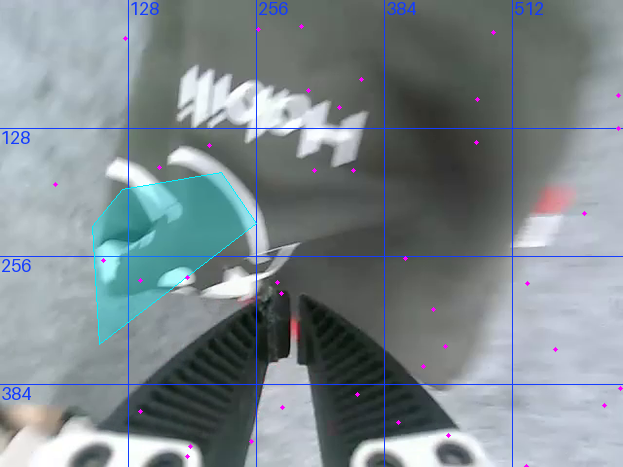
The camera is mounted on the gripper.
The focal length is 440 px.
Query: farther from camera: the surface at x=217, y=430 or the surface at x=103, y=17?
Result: the surface at x=103, y=17
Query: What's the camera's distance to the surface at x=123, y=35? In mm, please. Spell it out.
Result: one hundred ninety millimetres
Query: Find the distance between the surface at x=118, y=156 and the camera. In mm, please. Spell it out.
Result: two hundred five millimetres
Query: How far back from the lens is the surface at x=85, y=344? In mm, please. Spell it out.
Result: two hundred forty-one millimetres
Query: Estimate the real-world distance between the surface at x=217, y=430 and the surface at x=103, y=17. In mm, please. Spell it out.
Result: one hundred seventy-nine millimetres
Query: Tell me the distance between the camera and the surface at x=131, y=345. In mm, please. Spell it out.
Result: two hundred forty-three millimetres
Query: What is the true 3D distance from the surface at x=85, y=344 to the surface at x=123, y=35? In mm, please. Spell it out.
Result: one hundred sixty-one millimetres
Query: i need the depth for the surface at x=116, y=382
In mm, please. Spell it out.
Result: two hundred fifty-one millimetres
